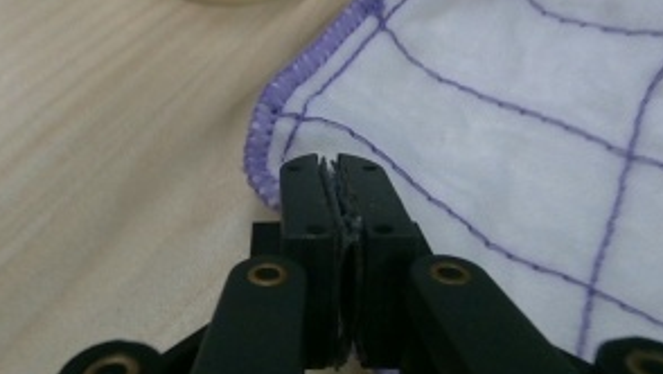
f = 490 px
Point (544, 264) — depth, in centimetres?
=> About 12.9 cm from the camera.
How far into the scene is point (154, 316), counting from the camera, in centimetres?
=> 11.5 cm, roughly.
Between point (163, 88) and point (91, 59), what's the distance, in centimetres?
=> It's about 2.6 cm.
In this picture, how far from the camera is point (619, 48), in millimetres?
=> Approximately 162 mm.
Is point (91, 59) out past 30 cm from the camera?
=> no
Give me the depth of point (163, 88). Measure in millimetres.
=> Somewhere near 142 mm.
